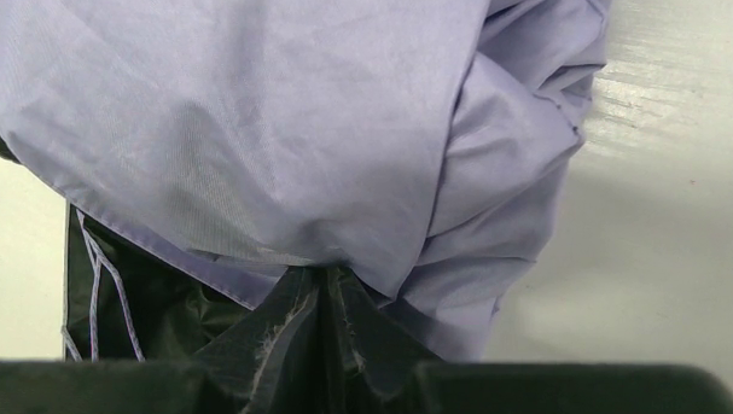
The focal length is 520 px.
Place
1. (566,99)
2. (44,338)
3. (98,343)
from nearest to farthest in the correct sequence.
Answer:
(566,99) → (98,343) → (44,338)

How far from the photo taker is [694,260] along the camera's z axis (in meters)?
0.123

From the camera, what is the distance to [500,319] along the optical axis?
140 millimetres

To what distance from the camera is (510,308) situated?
0.456 ft

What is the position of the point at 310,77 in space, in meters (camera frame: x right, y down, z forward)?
(-0.010, -0.022, 0.088)

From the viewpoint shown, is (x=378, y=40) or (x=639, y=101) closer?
(x=378, y=40)

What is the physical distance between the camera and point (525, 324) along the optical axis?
0.452ft

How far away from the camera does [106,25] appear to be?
0.300ft

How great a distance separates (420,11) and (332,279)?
0.178ft

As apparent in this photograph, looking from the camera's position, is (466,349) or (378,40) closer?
(378,40)

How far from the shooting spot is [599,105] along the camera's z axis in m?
0.128

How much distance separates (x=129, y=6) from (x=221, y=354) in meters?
0.063

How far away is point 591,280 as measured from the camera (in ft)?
0.431

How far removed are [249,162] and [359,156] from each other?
21 mm

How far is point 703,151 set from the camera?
4.78 inches

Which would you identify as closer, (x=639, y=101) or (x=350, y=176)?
(x=350, y=176)

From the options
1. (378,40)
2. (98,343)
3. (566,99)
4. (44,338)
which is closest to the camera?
(378,40)

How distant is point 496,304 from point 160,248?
8.6 cm

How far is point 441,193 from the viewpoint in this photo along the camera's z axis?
9.5 cm

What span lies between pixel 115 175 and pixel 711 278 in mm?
134

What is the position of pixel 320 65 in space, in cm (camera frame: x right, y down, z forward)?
(-0.8, -2.4, 8.8)

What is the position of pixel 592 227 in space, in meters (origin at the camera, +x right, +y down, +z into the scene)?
(0.055, 0.005, 0.131)
